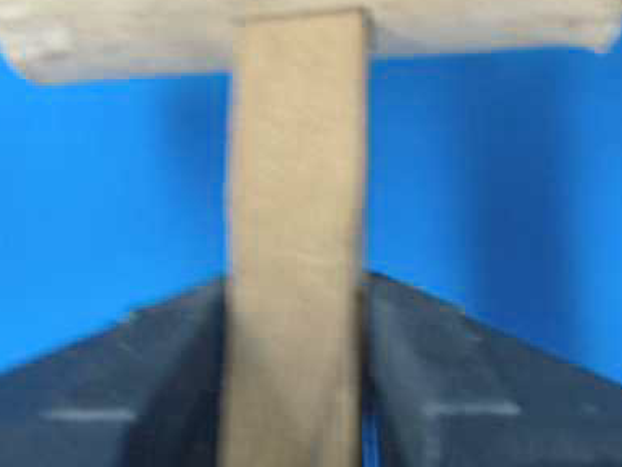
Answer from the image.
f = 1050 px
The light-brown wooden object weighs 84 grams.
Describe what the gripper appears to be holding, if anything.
The gripper appears to be holding a T-shaped, light-brown wooden object that looks like a mallet.
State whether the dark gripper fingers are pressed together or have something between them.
Something between them
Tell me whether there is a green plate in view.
No, there isn't.
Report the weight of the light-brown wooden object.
The light-brown wooden object weighs 84 grams.
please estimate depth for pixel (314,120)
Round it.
Its depth is about 15 cm.
